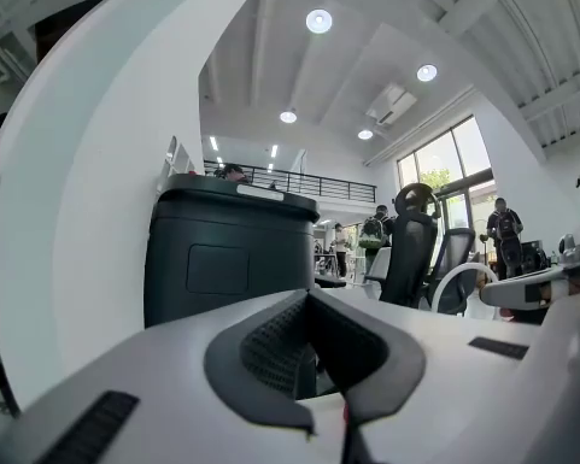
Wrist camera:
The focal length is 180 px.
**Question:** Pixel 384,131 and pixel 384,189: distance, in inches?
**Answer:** 79.2 inches.

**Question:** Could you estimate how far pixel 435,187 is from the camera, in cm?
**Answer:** 415.7 centimeters.

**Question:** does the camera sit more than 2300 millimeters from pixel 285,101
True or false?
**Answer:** True.

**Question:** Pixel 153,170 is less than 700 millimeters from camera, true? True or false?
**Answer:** True.

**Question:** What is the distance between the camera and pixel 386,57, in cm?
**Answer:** 263.8 centimeters.

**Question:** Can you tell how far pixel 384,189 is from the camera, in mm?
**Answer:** 5801 millimeters.

